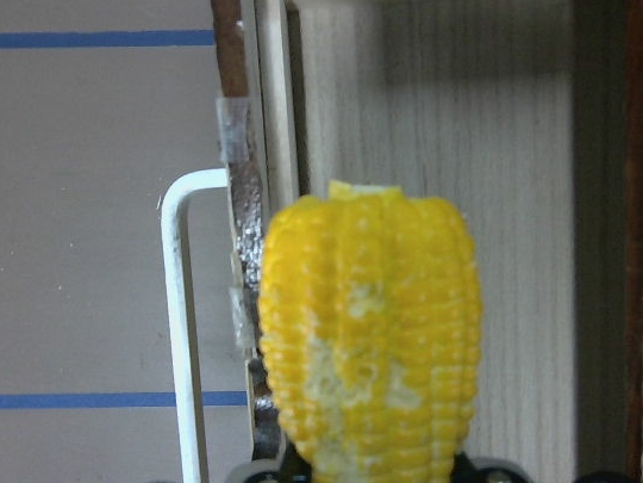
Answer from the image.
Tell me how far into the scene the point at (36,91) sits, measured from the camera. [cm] I'd estimate 36.3 centimetres.
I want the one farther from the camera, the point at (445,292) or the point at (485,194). Looks like the point at (485,194).
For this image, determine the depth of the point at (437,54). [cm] The depth is 24.2 centimetres.
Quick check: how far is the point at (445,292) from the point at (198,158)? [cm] I'd say 28.2 centimetres.
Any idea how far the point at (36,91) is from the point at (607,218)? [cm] My estimate is 34.8 centimetres.
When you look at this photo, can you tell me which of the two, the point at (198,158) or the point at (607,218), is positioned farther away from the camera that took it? The point at (198,158) is further away.
